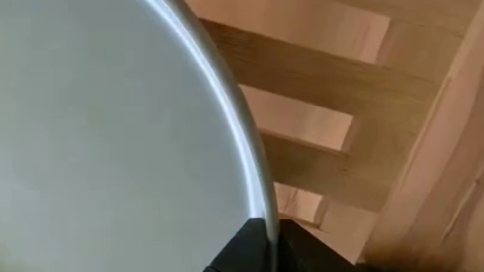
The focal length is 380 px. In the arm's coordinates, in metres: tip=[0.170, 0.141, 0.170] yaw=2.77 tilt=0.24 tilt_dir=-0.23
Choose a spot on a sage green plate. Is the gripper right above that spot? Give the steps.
Sage green plate: at (38, 132)
Going straight down, the gripper lands at: (277, 230)
Gap right in the image ~ -0.081 m
Gap up in the image ~ 0.023 m
Image right, in the arm's axes = (cos(yaw), sin(yaw)) = (cos(2.77), sin(2.77)) = (-0.932, 0.363)
Image up, in the arm's axes = (-sin(yaw), cos(yaw)) = (-0.363, -0.932)
Move = gap right * image right + gap up * image up = -0.081 * (-0.932, 0.363) + 0.023 * (-0.363, -0.932) = (0.067, -0.051) m
New position = tip + move = (0.170, 0.141) + (0.067, -0.051) = (0.237, 0.090) m
Length of the move = sqrt(0.067**2 + (-0.051)**2) = 0.084 m
Lined up (within 0.02 m)? 0.084 >= 0.02, so no
